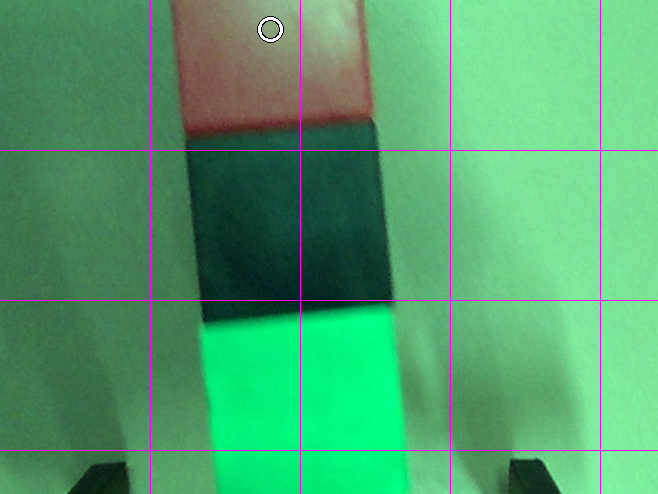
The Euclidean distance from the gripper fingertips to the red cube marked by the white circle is 0.108 m.
